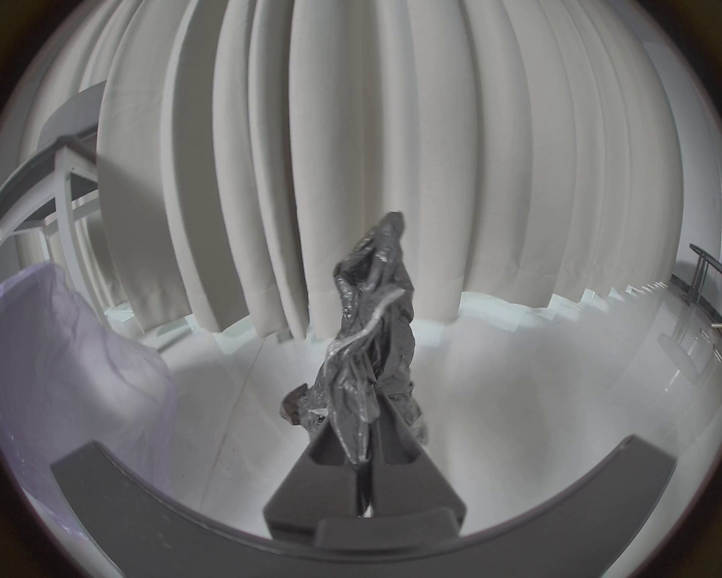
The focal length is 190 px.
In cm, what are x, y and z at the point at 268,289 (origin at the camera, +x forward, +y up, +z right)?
(26.7, 0.0, -13.3)

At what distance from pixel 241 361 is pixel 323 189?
29.3 centimetres

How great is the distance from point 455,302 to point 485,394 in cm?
16.1

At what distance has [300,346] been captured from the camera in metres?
0.322

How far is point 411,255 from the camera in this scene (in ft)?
1.023

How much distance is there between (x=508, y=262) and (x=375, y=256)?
39.1cm

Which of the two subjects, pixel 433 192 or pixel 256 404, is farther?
pixel 433 192

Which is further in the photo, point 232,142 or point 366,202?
point 366,202

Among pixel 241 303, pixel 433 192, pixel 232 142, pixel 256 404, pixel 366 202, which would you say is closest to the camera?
pixel 232 142

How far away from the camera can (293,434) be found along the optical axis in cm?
18.8

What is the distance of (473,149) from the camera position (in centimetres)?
22.1

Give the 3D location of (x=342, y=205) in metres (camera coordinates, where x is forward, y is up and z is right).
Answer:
(0.232, 0.106, -0.022)

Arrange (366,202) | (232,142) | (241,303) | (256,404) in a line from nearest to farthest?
1. (232,142)
2. (256,404)
3. (366,202)
4. (241,303)

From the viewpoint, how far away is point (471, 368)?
26.9cm

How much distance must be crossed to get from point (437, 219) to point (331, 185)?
15.7 cm

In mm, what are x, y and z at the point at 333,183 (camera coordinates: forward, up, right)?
(213, 125, -31)

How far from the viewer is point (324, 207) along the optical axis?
8.64 inches

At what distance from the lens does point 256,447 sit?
0.168 m

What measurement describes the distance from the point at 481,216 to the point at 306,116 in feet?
1.079

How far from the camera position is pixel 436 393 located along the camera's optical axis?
9.39 inches

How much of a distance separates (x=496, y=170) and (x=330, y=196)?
11.64 inches

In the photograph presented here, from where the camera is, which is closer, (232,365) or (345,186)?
(345,186)

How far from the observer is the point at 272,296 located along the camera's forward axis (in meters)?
0.275
